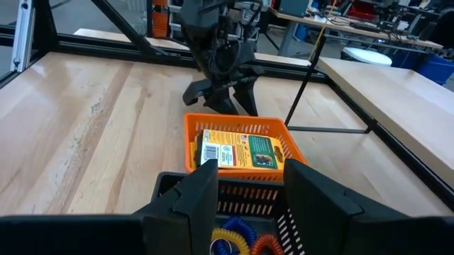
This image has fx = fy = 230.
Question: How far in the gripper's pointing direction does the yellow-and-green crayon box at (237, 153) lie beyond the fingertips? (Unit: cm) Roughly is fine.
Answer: ~18 cm

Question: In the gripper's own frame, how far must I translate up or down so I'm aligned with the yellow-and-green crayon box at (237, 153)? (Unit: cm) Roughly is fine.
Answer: down 8 cm

